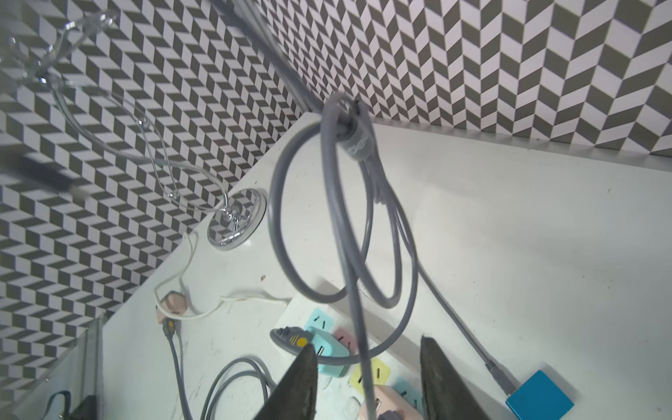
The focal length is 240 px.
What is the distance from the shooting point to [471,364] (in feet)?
0.771

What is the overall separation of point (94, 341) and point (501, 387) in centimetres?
75.7

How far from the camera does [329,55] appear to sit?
1.594ft

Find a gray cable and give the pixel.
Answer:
[331, 161]

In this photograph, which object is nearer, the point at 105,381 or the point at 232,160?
the point at 105,381

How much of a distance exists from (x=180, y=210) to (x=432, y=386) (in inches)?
27.77

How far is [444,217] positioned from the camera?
34.0 centimetres

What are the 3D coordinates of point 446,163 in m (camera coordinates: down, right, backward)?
(-0.085, 0.163, -0.396)

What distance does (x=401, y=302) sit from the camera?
0.973 ft

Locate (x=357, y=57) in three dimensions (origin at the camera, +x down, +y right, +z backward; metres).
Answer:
(-0.282, 0.016, -0.442)

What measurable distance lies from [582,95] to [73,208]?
0.859 m

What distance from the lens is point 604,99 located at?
259 mm

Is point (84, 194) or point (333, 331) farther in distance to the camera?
point (84, 194)

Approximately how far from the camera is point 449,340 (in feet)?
0.833

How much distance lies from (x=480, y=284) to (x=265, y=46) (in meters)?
0.641

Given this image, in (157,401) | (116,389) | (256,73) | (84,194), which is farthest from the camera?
(256,73)

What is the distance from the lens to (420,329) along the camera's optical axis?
270 mm

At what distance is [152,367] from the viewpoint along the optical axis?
1.307 feet
